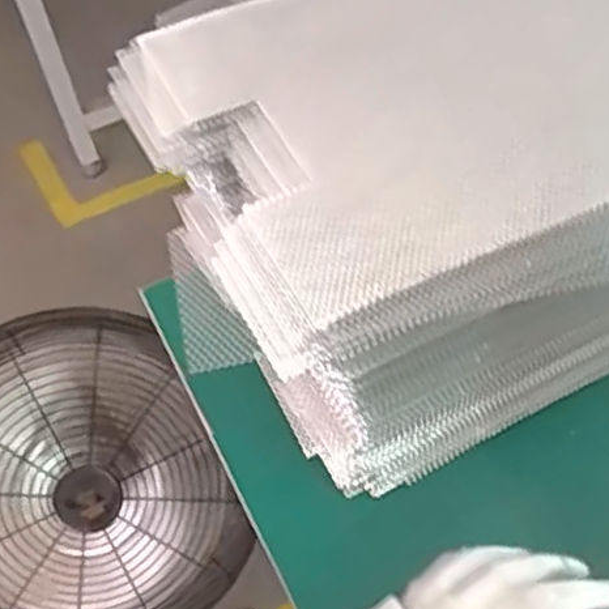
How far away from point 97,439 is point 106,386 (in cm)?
6.6

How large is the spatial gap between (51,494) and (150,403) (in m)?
0.161

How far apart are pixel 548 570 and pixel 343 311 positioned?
0.156 meters

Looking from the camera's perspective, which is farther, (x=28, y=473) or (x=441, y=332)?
(x=28, y=473)

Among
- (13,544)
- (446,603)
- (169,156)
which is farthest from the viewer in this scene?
(13,544)

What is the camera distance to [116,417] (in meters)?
1.033

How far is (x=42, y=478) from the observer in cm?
101.3

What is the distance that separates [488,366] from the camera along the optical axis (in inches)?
19.54

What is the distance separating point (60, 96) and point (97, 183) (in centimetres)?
18.0

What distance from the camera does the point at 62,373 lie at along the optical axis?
1.035 m

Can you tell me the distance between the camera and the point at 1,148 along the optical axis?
2.004 metres

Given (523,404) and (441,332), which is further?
(523,404)

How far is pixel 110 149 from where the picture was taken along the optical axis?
174.3 cm

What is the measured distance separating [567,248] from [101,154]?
4.735 feet

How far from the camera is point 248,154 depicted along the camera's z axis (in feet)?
1.675

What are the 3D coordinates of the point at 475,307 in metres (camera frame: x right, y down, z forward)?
(0.090, 0.002, 0.441)

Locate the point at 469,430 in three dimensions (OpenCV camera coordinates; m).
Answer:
(0.107, 0.082, 0.532)

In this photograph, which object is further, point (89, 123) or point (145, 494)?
point (89, 123)

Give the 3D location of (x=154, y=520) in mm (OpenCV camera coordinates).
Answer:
(-187, 272, 1040)

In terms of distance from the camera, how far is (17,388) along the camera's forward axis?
1028mm

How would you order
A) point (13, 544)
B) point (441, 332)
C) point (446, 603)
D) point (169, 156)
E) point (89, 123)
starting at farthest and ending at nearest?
point (89, 123)
point (13, 544)
point (169, 156)
point (441, 332)
point (446, 603)

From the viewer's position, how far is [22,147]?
6.464 ft

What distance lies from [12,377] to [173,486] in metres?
0.234
